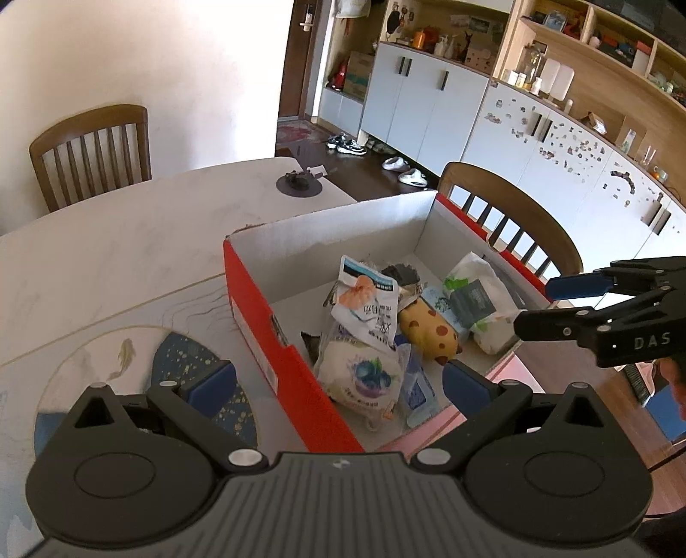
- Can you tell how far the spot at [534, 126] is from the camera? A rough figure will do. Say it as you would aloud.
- one hundred forty centimetres
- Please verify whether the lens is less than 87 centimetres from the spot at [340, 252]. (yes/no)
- yes
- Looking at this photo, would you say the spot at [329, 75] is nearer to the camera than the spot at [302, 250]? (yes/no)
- no
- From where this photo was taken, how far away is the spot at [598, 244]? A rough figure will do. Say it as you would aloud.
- one hundred thirty-four centimetres
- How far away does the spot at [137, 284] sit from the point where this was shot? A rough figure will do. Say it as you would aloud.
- thirty-five centimetres
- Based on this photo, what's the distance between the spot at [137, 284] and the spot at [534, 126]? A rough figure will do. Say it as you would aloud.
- one hundred ninety-three centimetres
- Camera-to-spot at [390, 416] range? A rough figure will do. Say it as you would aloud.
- twenty-five centimetres
